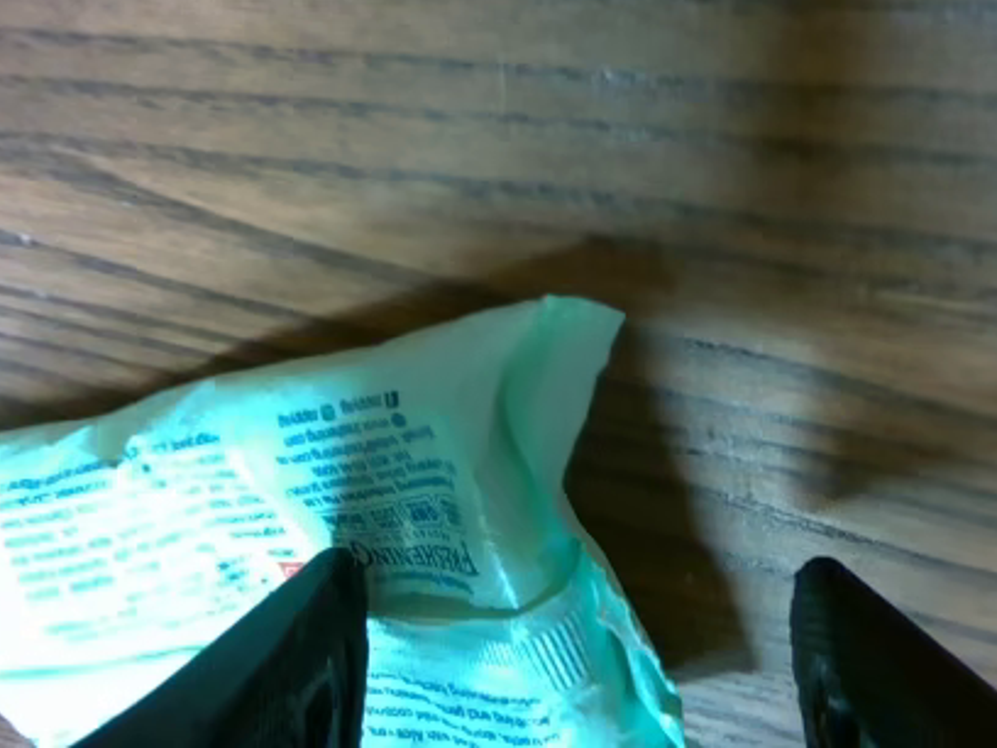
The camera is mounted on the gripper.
Distance from the fingertips to the teal packet: 7.6 cm.
